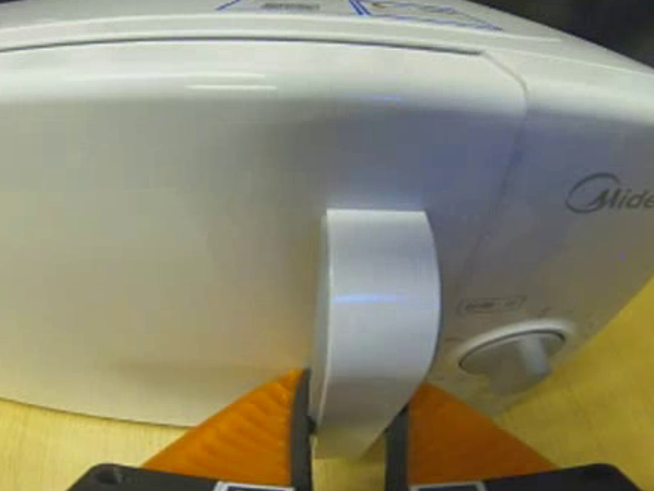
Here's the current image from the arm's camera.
Query: What depth would a depth sensor at the camera report for the microwave oven at (115, 218)? Answer in cm. Round it.
Result: 10 centimetres.
Query: What is the distance between the camera and the point at (189, 43)? Answer in cm. Round it.
Result: 9 centimetres.
Query: Of the point at (142, 297) and the point at (192, 187), which has the smaller depth?
Result: The point at (192, 187).
Query: Who is nearer to the camera, the point at (634, 92) or the point at (34, 221)?
Result: The point at (634, 92).
